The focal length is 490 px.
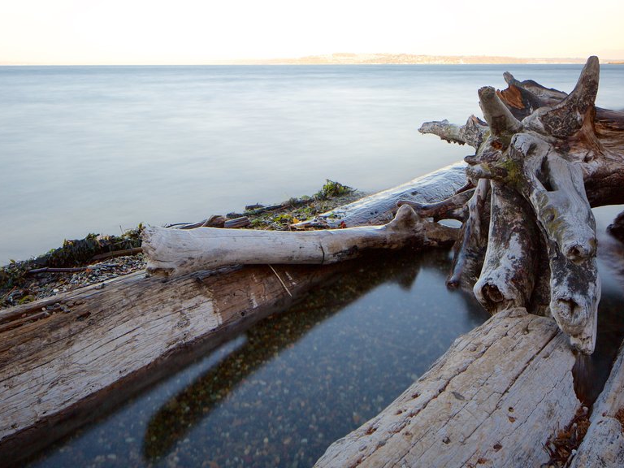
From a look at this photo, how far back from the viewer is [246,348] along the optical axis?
385 cm

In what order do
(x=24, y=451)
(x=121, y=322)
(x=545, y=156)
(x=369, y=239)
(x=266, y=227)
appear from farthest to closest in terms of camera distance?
(x=266, y=227) → (x=369, y=239) → (x=545, y=156) → (x=121, y=322) → (x=24, y=451)

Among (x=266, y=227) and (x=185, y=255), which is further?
(x=266, y=227)

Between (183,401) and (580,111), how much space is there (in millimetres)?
4101

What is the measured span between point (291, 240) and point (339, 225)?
139 cm

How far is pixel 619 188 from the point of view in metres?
4.66

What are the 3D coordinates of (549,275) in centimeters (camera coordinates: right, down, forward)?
(188, 33, 386)

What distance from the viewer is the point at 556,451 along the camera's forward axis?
2.34 metres

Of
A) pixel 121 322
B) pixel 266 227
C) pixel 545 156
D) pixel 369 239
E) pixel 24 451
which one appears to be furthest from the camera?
pixel 266 227

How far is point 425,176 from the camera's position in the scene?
8012 mm

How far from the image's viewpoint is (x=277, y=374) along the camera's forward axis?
11.6ft

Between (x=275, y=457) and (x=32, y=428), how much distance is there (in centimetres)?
141

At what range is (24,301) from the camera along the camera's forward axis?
4.21 meters

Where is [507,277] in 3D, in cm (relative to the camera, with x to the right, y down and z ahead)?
(144, 32, 361)

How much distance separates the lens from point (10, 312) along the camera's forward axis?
3.14m

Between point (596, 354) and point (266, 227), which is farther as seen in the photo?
point (266, 227)

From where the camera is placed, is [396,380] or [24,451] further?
[396,380]

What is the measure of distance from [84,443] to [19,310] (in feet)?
3.19

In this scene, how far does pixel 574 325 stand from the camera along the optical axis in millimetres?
2893

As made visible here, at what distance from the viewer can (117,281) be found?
143 inches

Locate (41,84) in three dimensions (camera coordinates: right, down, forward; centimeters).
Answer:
(-2459, -1356, 4407)

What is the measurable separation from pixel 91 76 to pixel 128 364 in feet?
233

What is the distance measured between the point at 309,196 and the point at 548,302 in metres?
5.23
